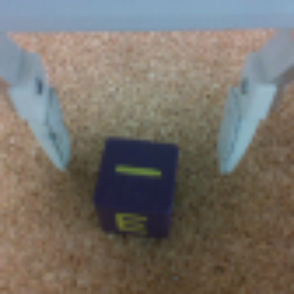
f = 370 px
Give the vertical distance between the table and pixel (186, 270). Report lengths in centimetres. 0.0 cm
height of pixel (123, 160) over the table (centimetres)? 3.8 cm
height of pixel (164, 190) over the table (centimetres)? 3.8 cm
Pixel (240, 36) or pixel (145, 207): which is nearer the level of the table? pixel (240, 36)
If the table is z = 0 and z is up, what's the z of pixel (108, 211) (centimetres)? 3.1 cm
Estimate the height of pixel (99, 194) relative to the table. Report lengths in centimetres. 3.7 cm
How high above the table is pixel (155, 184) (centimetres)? 3.8 cm
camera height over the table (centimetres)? 18.5 cm
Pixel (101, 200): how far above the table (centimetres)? 3.7 cm
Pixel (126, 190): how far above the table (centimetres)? 3.8 cm
